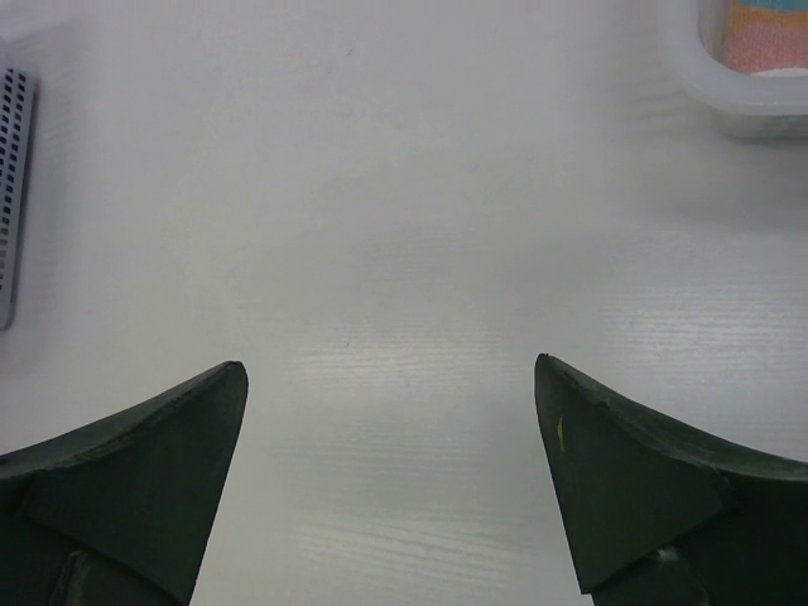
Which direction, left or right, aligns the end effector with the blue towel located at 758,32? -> Right.
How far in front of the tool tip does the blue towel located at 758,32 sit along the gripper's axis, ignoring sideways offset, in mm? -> The blue towel located at 758,32 is 157 millimeters ahead.
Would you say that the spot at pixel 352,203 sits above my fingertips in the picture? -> Yes.
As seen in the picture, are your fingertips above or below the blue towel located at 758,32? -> In the picture, the fingertips are below the blue towel located at 758,32.
